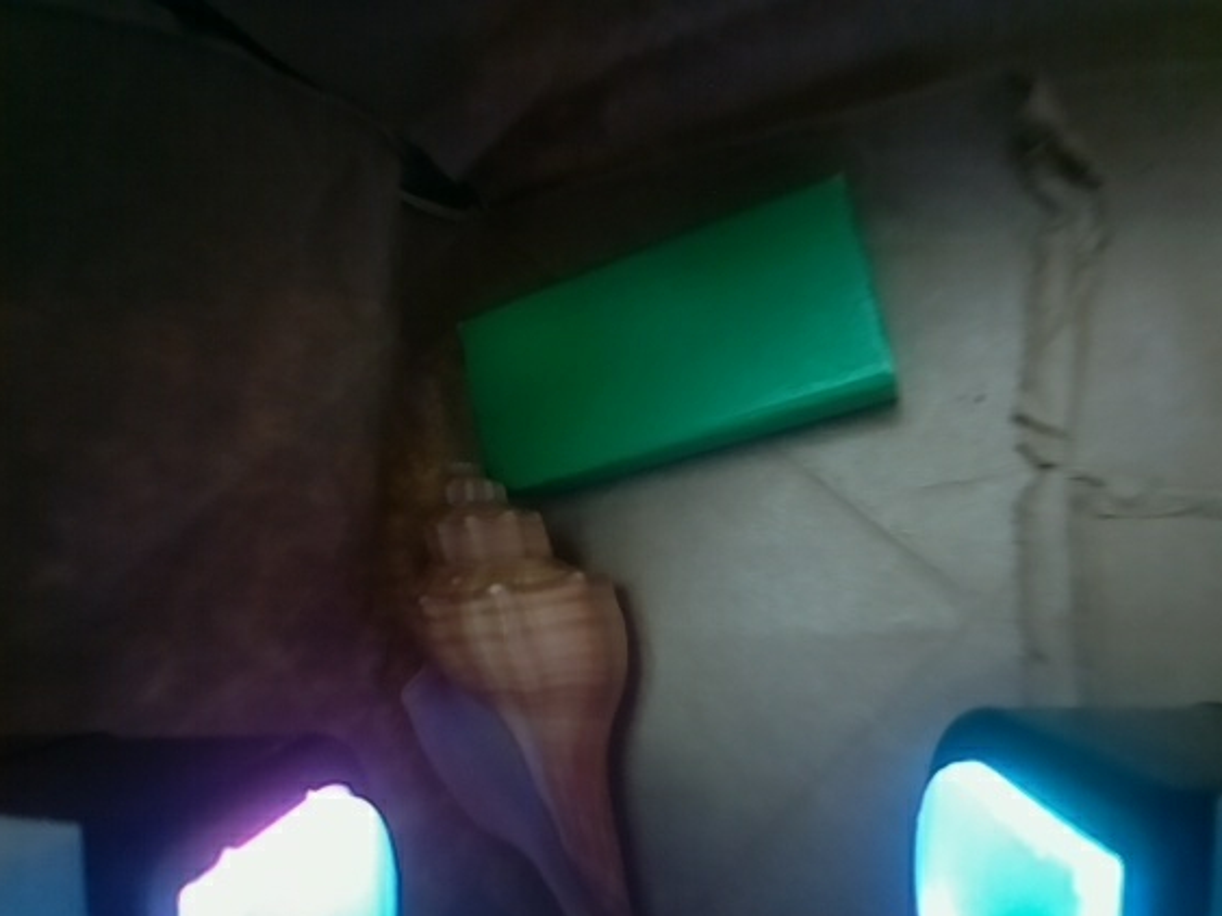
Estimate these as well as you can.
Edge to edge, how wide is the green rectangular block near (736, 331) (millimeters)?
30 mm or so.
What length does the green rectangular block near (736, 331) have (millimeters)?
It measures roughly 61 mm.
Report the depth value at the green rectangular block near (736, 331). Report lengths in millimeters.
I'd estimate 99 mm.
